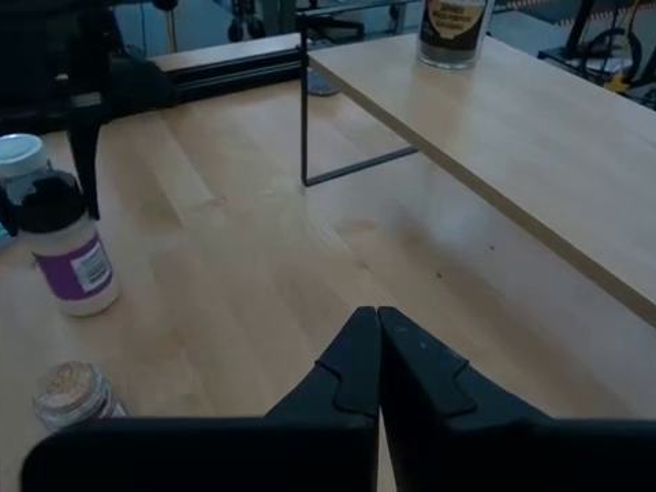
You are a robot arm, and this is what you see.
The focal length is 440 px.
> Out of the spot at x=418, y=293 and the spot at x=365, y=334, which is closer in?
The spot at x=365, y=334, by the look of it.
> Which has the lower depth value, the spot at x=343, y=365 or the spot at x=264, y=116?
That's the spot at x=343, y=365.
> From the camera, how far is the spot at x=15, y=324?
Looks like 14.0 inches.
> Tell me: the spot at x=129, y=257 or the spot at x=488, y=171, which is nearer the camera?
Going with the spot at x=488, y=171.
> Report the point-to-point distance between the spot at x=343, y=365 and the spot at x=365, y=334.
Looks like 0.6 inches.
